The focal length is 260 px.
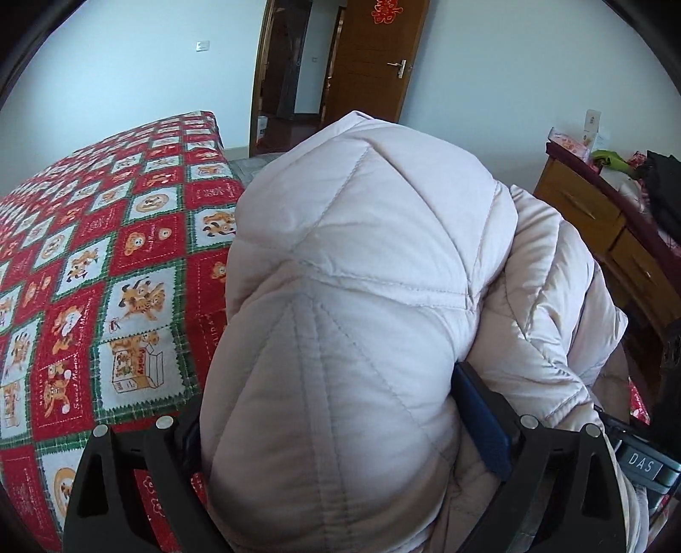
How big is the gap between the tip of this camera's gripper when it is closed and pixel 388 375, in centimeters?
5.9

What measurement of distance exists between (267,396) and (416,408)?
4.6 centimetres

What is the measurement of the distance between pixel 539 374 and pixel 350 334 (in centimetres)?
8.5

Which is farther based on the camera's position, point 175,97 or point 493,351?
point 175,97

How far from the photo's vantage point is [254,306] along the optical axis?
75 millimetres

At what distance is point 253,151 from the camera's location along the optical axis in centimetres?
184.5

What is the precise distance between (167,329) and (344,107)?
7.702 feet

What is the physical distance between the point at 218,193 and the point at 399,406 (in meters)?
0.295

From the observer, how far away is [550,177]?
0.569 meters

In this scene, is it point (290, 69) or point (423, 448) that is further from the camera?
point (290, 69)

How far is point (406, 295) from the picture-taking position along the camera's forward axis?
0.088 m

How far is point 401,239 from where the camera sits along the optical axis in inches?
3.55

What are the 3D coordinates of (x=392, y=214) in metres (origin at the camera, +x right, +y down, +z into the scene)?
(0.018, -0.028, 0.092)

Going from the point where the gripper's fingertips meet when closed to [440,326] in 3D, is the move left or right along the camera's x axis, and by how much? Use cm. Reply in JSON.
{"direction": "right", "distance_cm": 3.6}

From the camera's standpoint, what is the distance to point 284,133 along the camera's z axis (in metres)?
2.515

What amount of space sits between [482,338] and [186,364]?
0.526 feet

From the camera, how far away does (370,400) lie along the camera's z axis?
68mm

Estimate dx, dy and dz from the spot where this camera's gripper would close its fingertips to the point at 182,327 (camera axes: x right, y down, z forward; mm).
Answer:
(-104, -11, 16)

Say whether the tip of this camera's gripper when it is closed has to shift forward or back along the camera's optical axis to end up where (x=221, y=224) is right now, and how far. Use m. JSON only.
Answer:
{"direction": "forward", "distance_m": 0.096}

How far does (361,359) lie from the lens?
0.072 m

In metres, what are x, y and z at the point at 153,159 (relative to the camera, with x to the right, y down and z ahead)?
(-0.335, -0.234, 0.329)

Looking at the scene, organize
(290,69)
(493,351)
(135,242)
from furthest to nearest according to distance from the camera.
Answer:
(290,69), (135,242), (493,351)

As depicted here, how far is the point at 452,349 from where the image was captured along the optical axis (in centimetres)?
9.5

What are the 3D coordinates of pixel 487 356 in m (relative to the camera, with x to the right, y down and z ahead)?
(0.065, 0.029, 0.103)

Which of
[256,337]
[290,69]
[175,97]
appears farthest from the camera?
[290,69]

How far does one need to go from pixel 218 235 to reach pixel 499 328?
0.226m

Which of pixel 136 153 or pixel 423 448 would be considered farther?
pixel 136 153
